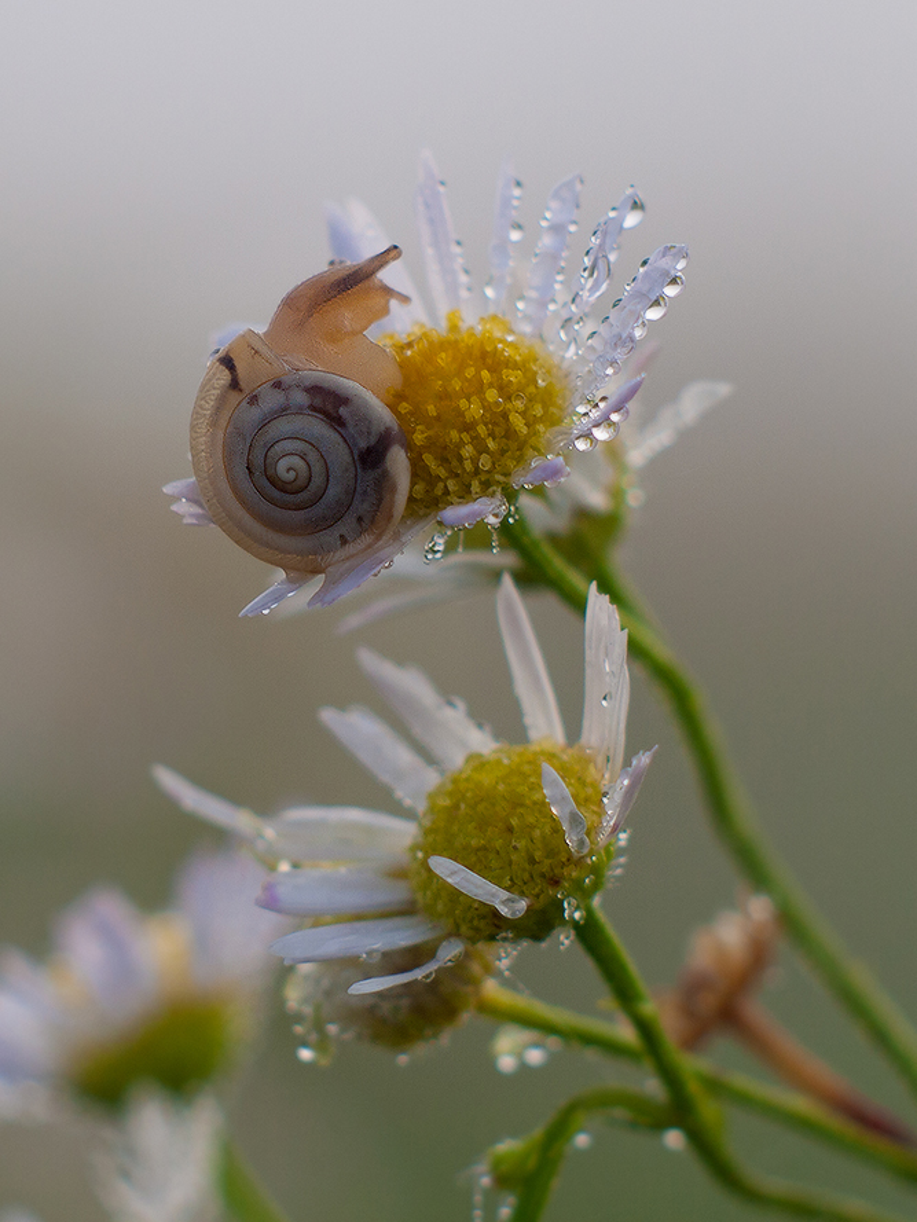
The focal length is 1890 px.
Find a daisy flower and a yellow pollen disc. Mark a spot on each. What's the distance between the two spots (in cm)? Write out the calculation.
Daisy flower: at (488, 360), depth ≈ 5.9 cm
Yellow pollen disc: at (509, 840), depth ≈ 5.5 cm
Offset across the image ≈ 1.5 cm
Depth offset = 5.9 - 5.5 = 0.4 cm
Distance = √(offset across the image² + depth offset²) = √(1.5² + 0.4²) = 1.6 cm
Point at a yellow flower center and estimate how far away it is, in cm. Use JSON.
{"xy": [472, 408], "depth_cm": 5.7}
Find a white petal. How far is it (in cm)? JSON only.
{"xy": [605, 685], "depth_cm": 5.5}
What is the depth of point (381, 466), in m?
0.05
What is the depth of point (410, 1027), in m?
0.06
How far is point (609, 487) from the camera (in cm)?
6.7
